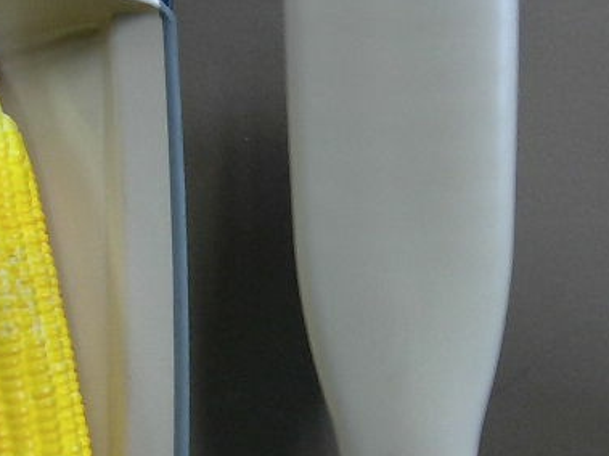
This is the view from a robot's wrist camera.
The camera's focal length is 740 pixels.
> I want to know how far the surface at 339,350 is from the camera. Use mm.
I'd say 131 mm.
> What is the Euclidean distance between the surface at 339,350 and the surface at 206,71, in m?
It comes to 0.217 m.
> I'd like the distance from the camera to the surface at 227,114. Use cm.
32.3 cm.
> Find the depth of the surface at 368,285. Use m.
The surface at 368,285 sits about 0.127 m away.
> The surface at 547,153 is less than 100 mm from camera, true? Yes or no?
no
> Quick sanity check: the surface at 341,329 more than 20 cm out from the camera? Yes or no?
no
